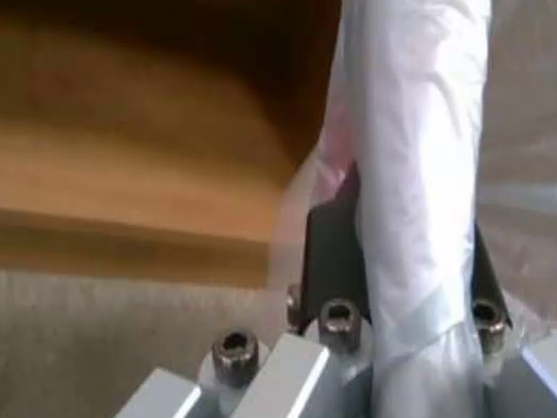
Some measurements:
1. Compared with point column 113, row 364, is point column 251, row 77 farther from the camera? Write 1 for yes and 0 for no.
1
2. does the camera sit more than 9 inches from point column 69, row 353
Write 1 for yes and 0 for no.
1
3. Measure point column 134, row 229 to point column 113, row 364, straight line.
3.3 inches
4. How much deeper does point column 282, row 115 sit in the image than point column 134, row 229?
6.5 inches
